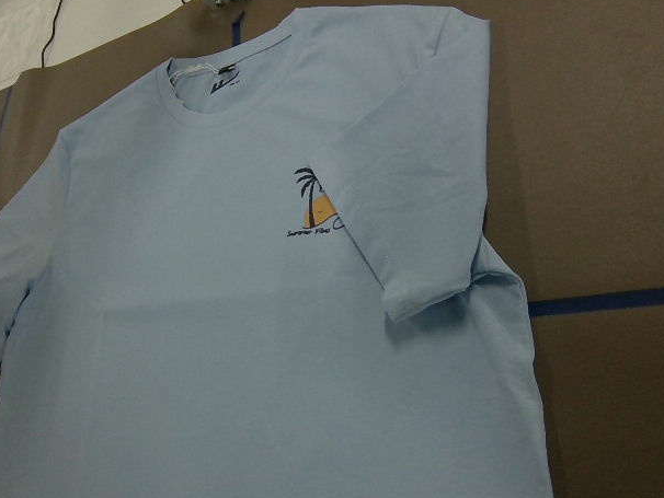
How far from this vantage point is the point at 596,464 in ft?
0.931

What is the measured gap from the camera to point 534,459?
29.7 cm

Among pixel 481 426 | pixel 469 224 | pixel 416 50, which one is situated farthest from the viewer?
pixel 416 50

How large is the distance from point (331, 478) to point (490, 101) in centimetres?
29.7

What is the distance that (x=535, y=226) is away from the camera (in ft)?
1.118

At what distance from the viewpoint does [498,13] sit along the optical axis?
409mm

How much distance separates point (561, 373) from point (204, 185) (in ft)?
1.133

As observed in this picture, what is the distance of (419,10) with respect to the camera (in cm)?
44.5

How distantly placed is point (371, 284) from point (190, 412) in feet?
0.594

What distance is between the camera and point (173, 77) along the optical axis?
0.562 metres

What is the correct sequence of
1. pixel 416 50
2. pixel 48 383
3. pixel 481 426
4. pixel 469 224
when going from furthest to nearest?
1. pixel 48 383
2. pixel 416 50
3. pixel 469 224
4. pixel 481 426

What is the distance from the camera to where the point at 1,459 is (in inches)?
19.00

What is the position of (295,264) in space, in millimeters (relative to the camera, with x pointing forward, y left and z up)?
(412, 30, -12)

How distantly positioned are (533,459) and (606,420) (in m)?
0.047

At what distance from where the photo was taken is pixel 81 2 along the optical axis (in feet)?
3.069

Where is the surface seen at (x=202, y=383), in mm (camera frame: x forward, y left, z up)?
(412, 106, -110)

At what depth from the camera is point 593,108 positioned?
1.148 ft

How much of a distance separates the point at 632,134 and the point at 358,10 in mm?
269

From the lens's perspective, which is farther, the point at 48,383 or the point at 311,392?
the point at 48,383

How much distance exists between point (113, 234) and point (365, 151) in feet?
0.919

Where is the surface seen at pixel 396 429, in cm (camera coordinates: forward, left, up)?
(33.5, -4.2, -11.9)

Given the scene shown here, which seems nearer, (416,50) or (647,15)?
(647,15)

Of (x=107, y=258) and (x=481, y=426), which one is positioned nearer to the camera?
(x=481, y=426)
